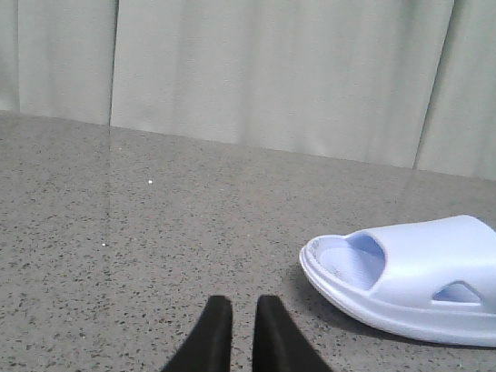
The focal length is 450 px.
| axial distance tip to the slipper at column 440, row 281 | 13 centimetres. |
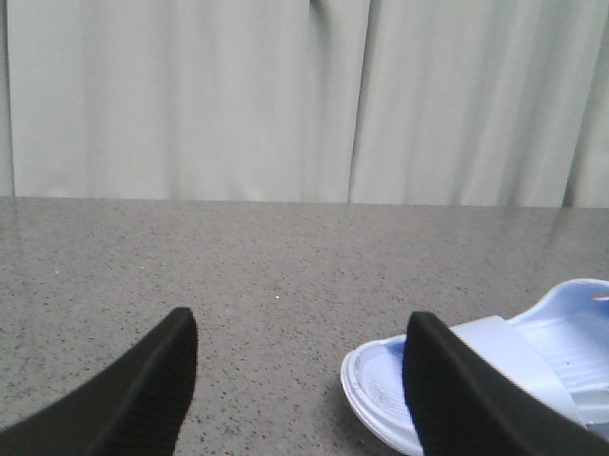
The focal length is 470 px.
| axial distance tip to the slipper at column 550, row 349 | 19 centimetres. |
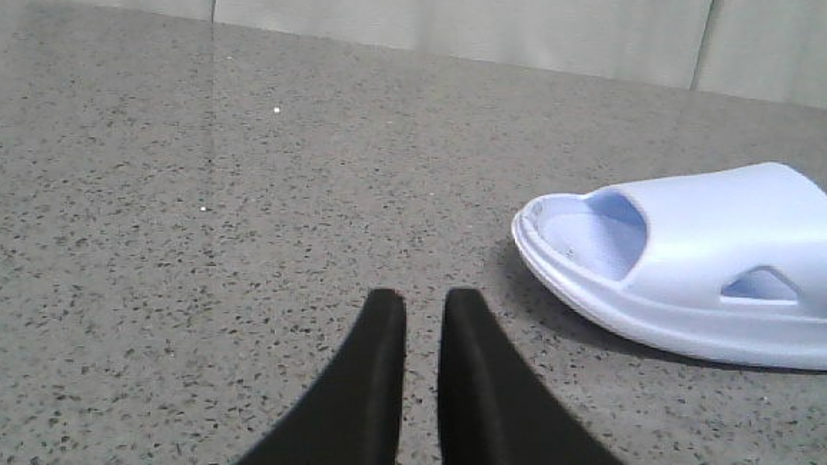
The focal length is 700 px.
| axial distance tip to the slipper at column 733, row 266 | 13 centimetres. |
